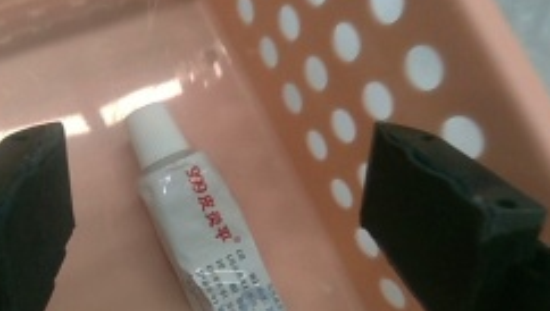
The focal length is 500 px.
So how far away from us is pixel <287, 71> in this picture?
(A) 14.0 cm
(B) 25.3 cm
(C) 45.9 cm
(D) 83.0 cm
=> A
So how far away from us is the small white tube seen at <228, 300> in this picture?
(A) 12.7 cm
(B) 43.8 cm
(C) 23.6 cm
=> A
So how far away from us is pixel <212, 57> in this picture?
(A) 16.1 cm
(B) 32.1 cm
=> A
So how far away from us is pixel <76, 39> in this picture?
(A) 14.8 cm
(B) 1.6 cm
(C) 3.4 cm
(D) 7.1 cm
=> A
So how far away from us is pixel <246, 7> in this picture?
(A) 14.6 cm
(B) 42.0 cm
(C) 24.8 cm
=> A
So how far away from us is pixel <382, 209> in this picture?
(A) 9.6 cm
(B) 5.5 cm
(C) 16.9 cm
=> A
